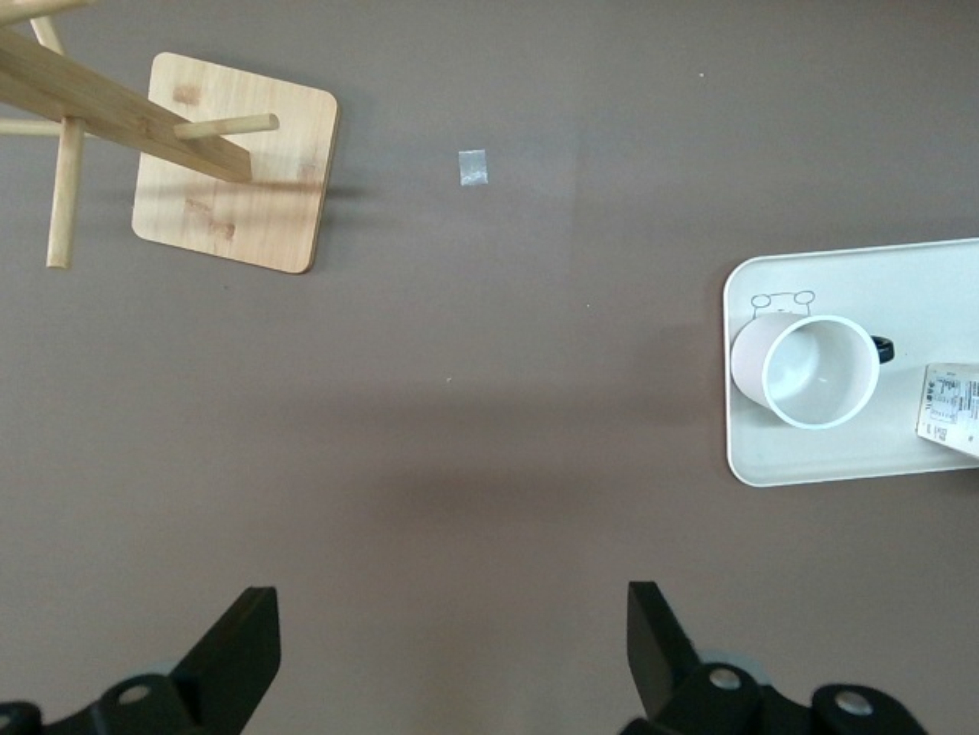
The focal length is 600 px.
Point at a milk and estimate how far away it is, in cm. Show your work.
Location: (952, 409)
Edges: (947, 363), (947, 446)
Size in the image = 446 − 363 = 83 px
Actual size ≈ 7.8 cm
Distance from the camera = focal length × actual size ÷ size in the image = 600 × 7.8 ÷ 83 = 56.4 cm
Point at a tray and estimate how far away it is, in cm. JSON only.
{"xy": [832, 460], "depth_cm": 57.7}
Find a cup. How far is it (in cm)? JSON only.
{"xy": [805, 372], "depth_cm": 56.4}
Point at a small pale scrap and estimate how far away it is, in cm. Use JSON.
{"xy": [474, 167], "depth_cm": 52.9}
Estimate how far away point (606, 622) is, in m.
0.60
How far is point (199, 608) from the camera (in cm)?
59.5
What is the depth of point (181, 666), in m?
0.12
